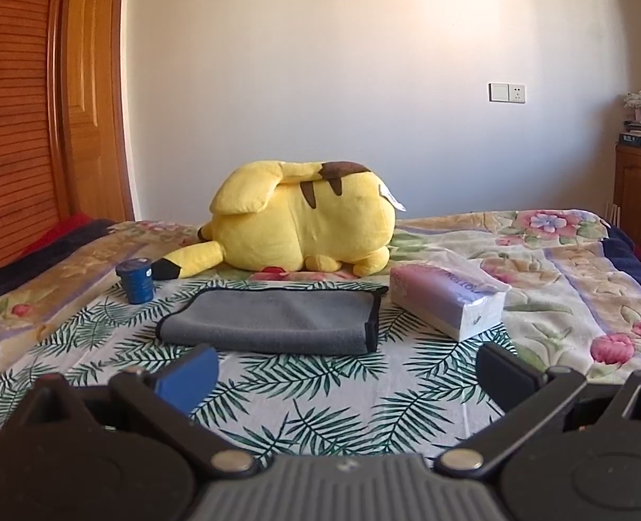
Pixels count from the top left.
[request] Q: distance between pixel (x=388, y=279) and pixel (x=604, y=363) in metres? Return JSON.
[reply] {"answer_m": 0.421}
[request] What depth would a depth sensor at the camera report for pixel (x=604, y=363) in metres? Return JSON.
[reply] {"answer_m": 0.406}
[request] Is pixel (x=388, y=279) out past 0.5 metres from the camera? Return JSON.
[reply] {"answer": true}
[request] Out of pixel (x=277, y=450) and pixel (x=213, y=253), which is closer in? Return JSON.
[reply] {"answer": "pixel (x=277, y=450)"}
[request] Does pixel (x=390, y=128) lie beyond 0.7 metres of the camera? Return JSON.
[reply] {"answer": true}
[request] What's the camera's distance to pixel (x=566, y=321) in metres? Return JSON.
[reply] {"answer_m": 0.510}
